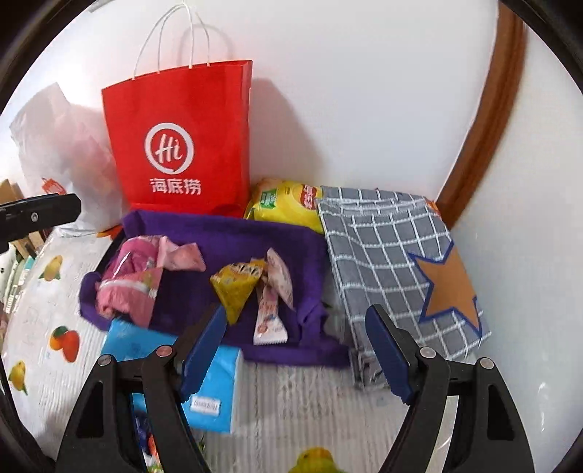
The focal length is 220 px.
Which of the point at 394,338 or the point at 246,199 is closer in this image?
the point at 394,338

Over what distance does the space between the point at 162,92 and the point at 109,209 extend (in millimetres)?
252

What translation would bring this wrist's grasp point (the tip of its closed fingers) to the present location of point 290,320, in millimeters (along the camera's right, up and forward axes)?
(-7, -53, 140)

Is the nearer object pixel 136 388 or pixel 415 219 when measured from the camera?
pixel 136 388

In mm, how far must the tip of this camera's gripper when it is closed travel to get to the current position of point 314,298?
142

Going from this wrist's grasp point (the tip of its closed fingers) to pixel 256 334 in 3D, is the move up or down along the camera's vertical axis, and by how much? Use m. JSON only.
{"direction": "down", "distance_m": 0.065}

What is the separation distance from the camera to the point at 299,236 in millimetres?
351

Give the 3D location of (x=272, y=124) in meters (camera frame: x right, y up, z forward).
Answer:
(-0.041, 0.219, 0.354)

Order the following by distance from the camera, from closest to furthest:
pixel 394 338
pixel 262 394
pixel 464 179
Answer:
1. pixel 394 338
2. pixel 262 394
3. pixel 464 179

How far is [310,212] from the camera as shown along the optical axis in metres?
0.389

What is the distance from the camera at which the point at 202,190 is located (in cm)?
31.8

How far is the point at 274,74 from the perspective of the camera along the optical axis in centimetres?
28.5

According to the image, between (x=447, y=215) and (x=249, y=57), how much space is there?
1.813ft

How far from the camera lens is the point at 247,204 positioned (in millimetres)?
381

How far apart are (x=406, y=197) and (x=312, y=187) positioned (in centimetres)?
19.2

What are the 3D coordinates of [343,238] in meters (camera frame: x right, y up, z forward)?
(0.068, 0.013, 0.317)

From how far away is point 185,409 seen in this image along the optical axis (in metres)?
0.141

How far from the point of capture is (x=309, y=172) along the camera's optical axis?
1.413ft

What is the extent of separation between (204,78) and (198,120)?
6.0cm

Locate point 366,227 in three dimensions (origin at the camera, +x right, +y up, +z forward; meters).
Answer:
(0.122, 0.036, 0.378)

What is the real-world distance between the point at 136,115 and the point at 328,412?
0.453 m

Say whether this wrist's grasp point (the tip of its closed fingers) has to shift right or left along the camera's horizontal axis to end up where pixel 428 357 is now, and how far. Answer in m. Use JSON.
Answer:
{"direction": "right", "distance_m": 0.048}

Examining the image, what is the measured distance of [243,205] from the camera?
357mm

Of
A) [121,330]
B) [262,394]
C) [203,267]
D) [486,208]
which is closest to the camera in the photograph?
[121,330]

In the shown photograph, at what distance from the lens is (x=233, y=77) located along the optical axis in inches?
7.65

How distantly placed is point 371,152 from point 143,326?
1.539ft
